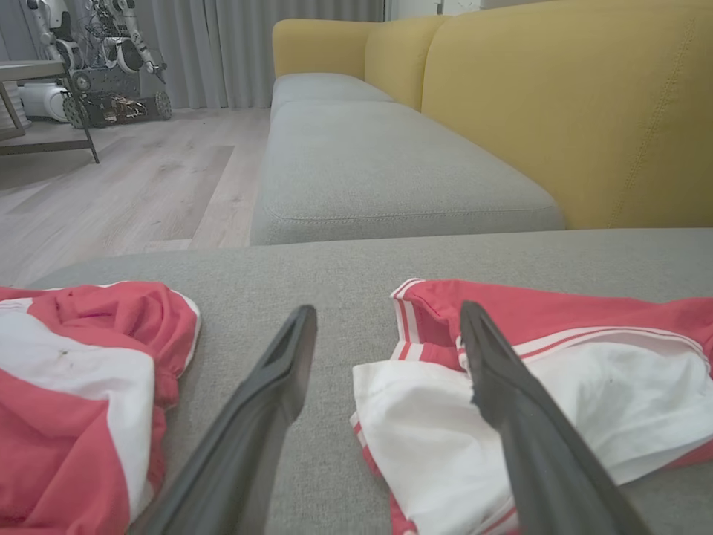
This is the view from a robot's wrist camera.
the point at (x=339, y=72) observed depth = 260.6 cm.
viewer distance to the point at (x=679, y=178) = 56.3 cm.
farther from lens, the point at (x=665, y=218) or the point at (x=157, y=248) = The point at (x=157, y=248).
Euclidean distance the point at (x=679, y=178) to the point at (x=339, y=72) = 246.9 cm.
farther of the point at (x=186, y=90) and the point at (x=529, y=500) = The point at (x=186, y=90).
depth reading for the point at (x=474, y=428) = 17.6 cm.
